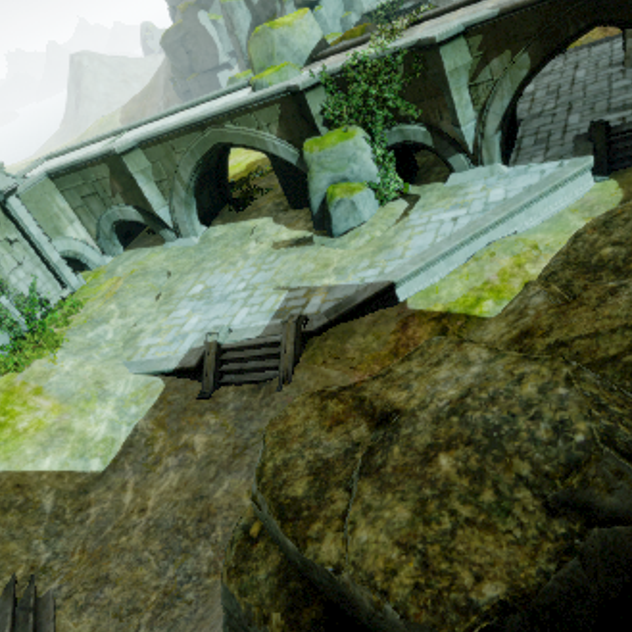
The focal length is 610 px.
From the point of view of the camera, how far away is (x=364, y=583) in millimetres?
3276

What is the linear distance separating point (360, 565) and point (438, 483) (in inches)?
26.6

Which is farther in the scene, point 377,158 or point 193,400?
point 377,158

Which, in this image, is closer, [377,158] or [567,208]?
[567,208]

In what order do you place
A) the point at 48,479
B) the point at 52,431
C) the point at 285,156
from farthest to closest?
the point at 285,156 > the point at 52,431 > the point at 48,479

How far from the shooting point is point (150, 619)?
44.0ft

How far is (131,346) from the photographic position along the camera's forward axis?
75.2 feet

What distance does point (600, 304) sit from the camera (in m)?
4.94

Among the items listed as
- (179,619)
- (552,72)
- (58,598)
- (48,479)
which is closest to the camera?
(179,619)

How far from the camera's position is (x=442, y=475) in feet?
11.8

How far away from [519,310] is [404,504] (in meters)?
2.82

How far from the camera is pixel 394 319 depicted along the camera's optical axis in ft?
61.2

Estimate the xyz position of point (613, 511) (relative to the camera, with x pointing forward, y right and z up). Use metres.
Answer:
(3.29, 1.69, -1.12)

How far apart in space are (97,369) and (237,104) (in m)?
11.3

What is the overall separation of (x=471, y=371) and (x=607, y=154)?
19701mm

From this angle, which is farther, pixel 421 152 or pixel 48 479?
pixel 421 152

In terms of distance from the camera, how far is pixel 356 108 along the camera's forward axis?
23.0 metres

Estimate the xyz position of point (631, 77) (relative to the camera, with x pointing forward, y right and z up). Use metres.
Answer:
(24.62, 12.52, 9.31)

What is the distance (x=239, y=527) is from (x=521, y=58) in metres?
19.3

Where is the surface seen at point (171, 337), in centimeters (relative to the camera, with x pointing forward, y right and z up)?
(2218, -504, -86)

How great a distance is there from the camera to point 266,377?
18.8 meters

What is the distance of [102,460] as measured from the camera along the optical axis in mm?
18544

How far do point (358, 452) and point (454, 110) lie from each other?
19651 millimetres
